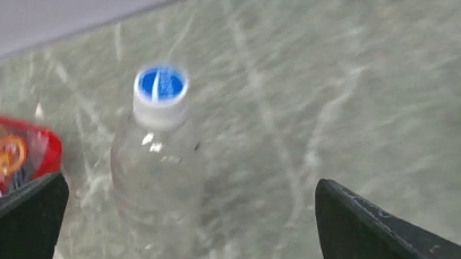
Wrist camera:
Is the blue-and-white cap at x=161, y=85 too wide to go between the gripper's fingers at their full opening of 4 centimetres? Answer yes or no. no
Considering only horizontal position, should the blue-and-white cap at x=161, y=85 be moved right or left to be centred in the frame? right
